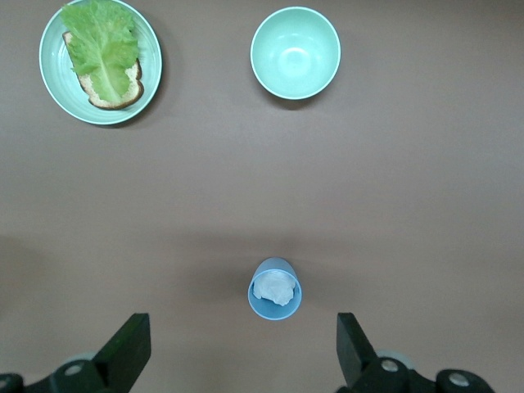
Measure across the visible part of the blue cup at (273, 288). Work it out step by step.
True size ≈ 8.3 cm
Edges: (248, 288), (300, 288)
Size in the image = 300 - 248 = 52 px
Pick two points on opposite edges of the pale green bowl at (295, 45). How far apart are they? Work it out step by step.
True size ≈ 13.7 cm
Edges: (250, 53), (340, 53)
Size in the image = 340 - 250 = 90 px
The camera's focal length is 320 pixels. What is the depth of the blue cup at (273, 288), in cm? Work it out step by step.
Distance from the camera = focal length · true size / size in the image = 320 · 8.3 / 52 = 51.1 cm
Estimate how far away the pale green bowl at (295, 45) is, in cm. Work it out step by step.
Distance from the camera = focal length · true size / size in the image = 320 · 13.7 / 90 = 48.7 cm
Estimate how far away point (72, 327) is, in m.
0.590
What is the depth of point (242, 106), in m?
0.537
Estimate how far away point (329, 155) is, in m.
0.543
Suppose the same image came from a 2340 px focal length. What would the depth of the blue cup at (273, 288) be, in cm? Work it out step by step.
Distance from the camera = focal length · true size / size in the image = 2340 · 8.3 / 52 = 373.5 cm
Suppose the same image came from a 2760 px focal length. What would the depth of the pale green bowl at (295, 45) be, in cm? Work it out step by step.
Distance from the camera = focal length · true size / size in the image = 2760 · 13.7 / 90 = 420.1 cm
